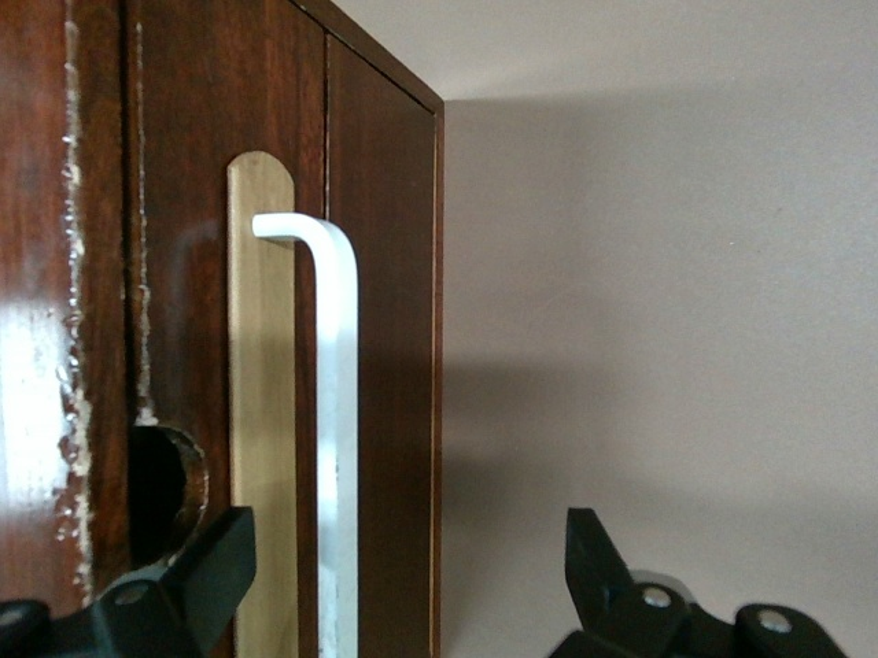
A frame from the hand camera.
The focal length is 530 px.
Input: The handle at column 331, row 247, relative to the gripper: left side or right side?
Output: left
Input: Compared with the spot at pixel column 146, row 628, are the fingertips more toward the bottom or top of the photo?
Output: top
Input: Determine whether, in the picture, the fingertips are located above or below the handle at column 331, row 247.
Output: below
